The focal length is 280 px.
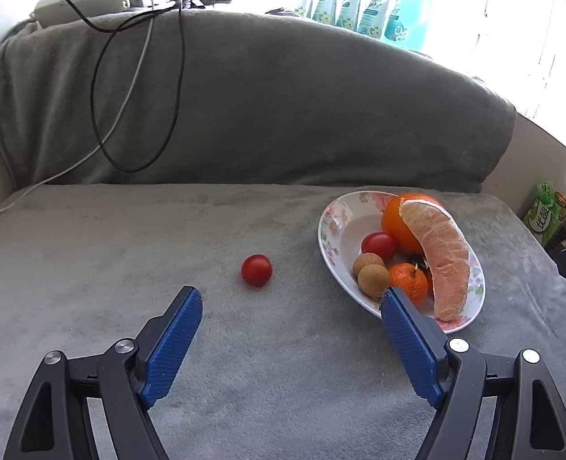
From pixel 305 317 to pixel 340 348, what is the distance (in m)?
0.037

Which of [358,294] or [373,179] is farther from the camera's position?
[373,179]

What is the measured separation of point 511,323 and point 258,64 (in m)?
0.395

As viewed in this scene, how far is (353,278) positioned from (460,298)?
9.3 centimetres

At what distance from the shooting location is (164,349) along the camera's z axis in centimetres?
7.6

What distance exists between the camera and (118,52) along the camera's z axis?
0.199 m

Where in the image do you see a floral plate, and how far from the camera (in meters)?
(333, 227), 0.255 meters

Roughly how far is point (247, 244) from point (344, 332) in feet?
0.386

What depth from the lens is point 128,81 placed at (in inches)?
8.83

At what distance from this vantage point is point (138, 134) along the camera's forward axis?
0.883 ft

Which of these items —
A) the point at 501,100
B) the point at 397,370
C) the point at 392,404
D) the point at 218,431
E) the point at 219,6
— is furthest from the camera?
the point at 219,6

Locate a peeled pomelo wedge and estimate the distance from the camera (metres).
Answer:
[445, 258], 0.201 metres

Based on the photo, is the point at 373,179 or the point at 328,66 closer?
the point at 328,66

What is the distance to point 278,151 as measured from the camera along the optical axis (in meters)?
0.331

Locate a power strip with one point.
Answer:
(109, 2)

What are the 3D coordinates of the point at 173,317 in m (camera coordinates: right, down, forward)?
(-0.039, 0.031, 0.090)

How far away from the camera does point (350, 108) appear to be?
0.308m

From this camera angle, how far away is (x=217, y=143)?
0.996 ft

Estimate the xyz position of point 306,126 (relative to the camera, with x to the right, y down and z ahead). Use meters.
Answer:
(0.028, -0.123, 0.315)

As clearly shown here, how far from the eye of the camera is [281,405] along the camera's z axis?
15.3cm
